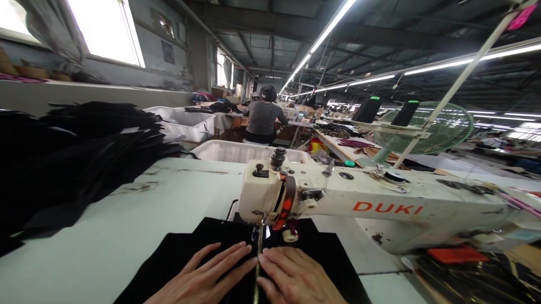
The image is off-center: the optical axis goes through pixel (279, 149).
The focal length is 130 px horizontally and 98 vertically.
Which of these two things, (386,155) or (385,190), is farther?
(386,155)

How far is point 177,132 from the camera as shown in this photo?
4.339ft

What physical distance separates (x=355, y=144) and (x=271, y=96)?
1090mm

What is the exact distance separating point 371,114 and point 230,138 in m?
2.095

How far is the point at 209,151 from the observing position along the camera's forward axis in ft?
3.369

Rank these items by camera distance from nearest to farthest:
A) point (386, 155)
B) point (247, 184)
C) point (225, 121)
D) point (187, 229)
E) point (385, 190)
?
point (247, 184), point (385, 190), point (187, 229), point (386, 155), point (225, 121)

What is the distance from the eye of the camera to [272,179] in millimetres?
163

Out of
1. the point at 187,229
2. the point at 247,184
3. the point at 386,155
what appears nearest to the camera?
the point at 247,184

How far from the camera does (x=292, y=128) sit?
89.85 inches

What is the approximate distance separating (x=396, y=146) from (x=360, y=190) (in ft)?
2.480

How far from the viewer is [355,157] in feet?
3.173

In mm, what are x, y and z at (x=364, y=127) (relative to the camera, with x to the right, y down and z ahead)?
(309, -105, 479)

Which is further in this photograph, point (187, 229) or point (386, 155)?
point (386, 155)

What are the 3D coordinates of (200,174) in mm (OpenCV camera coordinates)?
(-250, 106, 421)

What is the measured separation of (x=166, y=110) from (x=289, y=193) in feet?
6.870

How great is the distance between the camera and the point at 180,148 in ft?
1.824

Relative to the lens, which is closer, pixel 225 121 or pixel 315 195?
pixel 315 195

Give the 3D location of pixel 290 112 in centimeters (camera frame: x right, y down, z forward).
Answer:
(16.8, -68.2, 184.4)

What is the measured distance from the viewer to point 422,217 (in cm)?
20.5

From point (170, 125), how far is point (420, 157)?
3.150 metres

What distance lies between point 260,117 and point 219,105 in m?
0.814

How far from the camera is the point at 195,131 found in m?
1.315

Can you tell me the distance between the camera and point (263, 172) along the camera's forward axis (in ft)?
0.560
